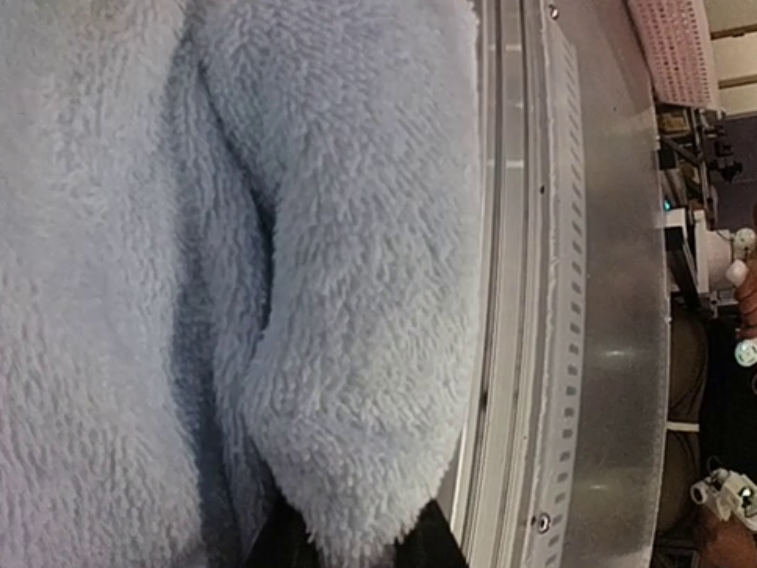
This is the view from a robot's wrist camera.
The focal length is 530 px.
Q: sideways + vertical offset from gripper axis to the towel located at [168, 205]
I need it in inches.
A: left by 1.2 in / up by 2.2 in
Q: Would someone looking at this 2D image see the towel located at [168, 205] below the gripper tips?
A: no
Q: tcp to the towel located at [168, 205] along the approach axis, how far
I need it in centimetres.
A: 1.2 cm
